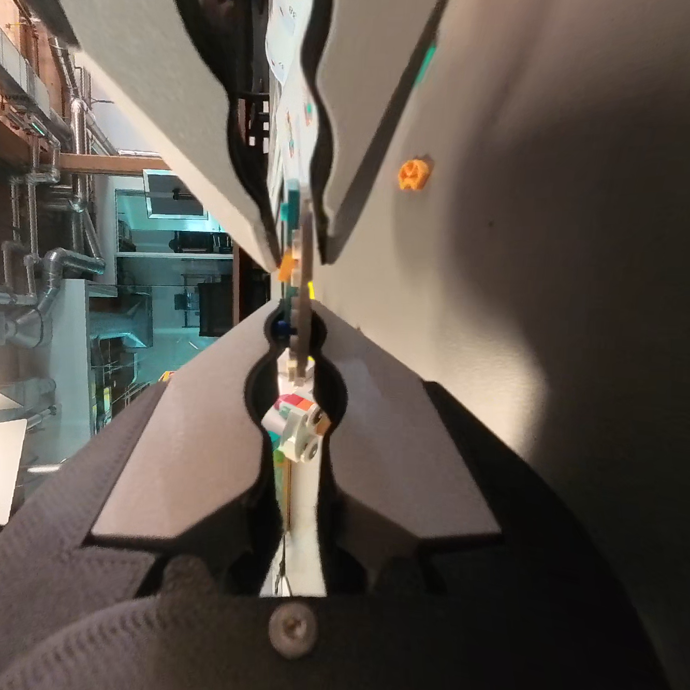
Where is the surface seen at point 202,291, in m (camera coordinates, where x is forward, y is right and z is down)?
(3.289, -1.204, -0.429)

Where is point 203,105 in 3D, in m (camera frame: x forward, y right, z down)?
(0.076, -0.027, -0.045)

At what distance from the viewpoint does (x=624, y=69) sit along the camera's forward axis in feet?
0.25

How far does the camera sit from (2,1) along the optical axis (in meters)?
4.07

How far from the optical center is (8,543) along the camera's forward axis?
57mm

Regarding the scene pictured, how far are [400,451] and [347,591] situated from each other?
0.15 meters

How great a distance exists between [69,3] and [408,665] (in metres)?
0.10

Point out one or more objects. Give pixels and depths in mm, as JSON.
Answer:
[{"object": "small lego assembly", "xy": [305, 278], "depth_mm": 105}, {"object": "instruction booklet", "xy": [289, 10], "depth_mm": 340}, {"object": "grey table", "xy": [608, 224], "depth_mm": 81}]

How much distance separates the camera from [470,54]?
121 mm

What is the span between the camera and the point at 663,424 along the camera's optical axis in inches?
2.83

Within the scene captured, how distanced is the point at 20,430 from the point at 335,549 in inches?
29.48

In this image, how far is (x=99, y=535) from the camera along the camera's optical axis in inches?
2.36

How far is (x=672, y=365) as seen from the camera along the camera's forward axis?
71 mm

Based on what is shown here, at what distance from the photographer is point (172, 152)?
0.269 ft
